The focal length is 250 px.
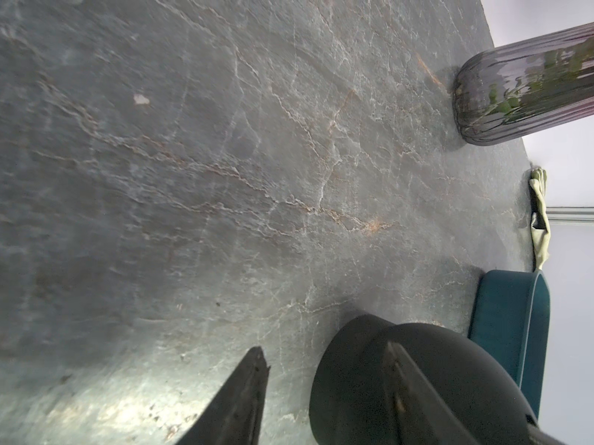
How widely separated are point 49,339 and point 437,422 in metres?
0.133

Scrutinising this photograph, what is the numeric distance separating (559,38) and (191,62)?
13.04 inches

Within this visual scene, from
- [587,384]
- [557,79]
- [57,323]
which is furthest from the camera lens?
[587,384]

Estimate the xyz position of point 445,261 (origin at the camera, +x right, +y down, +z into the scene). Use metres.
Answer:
(0.179, 0.044, 0.286)

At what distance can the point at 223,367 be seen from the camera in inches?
5.53

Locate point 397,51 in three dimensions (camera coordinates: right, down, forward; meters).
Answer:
(0.091, -0.144, 0.216)

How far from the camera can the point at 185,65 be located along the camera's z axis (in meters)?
0.123

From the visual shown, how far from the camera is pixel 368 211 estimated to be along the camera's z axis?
0.202 m

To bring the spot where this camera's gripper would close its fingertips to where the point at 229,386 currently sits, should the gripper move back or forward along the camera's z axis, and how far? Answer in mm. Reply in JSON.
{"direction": "back", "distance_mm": 20}

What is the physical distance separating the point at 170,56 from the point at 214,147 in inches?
1.60

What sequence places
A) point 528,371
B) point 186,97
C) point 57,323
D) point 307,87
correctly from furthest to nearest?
point 528,371
point 307,87
point 186,97
point 57,323

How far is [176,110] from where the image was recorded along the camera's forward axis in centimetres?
12.2

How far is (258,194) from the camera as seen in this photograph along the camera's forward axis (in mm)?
147

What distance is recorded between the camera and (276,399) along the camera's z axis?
0.160 metres

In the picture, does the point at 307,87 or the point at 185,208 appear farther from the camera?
the point at 307,87

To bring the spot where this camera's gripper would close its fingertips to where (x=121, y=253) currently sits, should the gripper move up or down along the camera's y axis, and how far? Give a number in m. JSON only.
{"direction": "up", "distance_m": 0.037}

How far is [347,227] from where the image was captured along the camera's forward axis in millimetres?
189

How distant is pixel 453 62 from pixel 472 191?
0.157 metres

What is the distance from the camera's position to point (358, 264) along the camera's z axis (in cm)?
19.8

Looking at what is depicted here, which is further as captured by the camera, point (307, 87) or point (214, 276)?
point (307, 87)

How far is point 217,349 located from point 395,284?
0.163m

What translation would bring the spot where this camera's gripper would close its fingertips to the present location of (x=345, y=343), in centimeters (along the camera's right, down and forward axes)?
(2.6, 3.1, 8.2)

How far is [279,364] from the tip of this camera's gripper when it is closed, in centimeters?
7.6

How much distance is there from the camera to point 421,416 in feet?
0.200

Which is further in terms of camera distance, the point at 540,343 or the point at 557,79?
the point at 540,343

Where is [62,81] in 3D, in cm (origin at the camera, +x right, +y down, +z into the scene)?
(-8.6, -4.9, 10.1)

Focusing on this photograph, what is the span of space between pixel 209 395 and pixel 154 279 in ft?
0.213
